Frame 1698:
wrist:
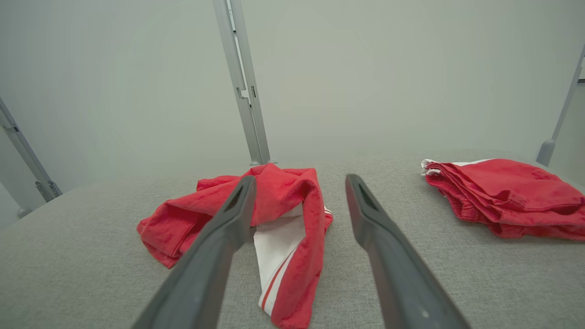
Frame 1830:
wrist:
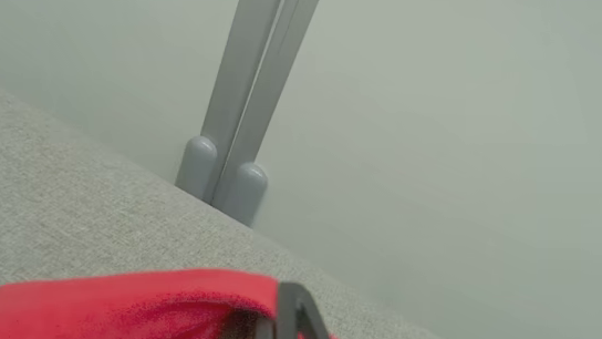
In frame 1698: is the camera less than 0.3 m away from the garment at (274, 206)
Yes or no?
yes
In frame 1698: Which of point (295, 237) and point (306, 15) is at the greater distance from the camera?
point (306, 15)
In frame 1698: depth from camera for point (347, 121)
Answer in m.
0.733 m
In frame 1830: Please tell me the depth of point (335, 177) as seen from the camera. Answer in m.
0.592 m
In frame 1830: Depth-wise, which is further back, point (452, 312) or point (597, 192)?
point (452, 312)
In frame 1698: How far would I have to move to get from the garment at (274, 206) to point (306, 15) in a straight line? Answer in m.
0.617 m
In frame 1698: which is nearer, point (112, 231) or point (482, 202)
point (482, 202)
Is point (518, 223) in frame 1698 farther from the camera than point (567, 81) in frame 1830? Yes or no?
no
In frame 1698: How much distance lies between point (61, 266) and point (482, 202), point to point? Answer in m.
0.531 m
